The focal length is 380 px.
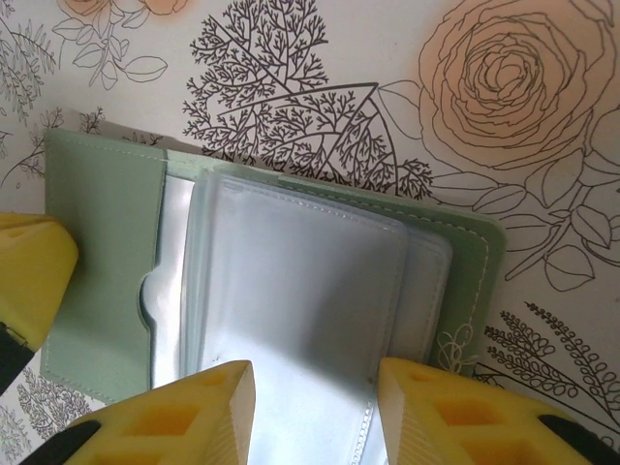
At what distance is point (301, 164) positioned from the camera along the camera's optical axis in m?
0.103

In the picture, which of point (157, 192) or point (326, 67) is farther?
point (157, 192)

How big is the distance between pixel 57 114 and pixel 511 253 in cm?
17.1

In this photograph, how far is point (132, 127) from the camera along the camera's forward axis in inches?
5.23

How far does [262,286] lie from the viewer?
10.9 centimetres

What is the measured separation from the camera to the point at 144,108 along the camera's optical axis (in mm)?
128

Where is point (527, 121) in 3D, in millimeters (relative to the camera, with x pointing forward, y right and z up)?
(78, 44, 23)

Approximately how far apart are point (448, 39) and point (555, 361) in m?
0.074

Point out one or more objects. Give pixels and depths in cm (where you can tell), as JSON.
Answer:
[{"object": "clear sleeves", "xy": [291, 291]}, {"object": "card holder", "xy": [97, 291], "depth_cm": 14.3}]

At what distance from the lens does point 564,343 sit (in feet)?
0.263

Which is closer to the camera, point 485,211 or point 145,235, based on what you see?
point 485,211

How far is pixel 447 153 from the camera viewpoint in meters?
0.086

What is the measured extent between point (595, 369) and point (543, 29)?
7.0 centimetres

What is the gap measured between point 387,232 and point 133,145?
91 mm

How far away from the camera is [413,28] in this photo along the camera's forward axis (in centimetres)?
8.5

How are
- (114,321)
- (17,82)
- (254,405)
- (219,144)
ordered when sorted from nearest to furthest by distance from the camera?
(254,405) < (219,144) < (114,321) < (17,82)

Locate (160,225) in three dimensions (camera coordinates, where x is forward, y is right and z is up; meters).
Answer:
(0.127, -0.051, 0.002)

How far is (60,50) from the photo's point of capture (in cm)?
14.6
